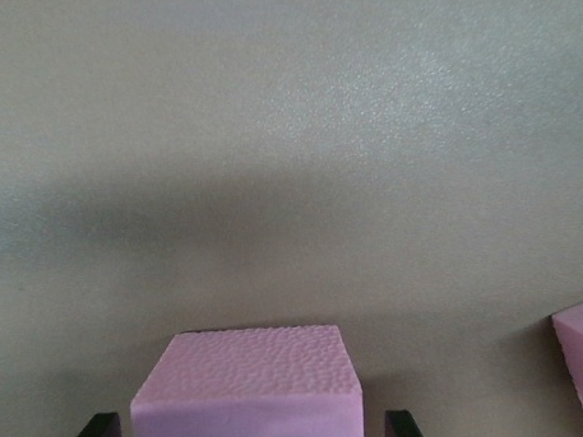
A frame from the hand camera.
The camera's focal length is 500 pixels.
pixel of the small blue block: No small blue block in view
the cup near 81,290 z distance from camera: No cup in this image
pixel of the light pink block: 249,432
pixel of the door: No door in this image
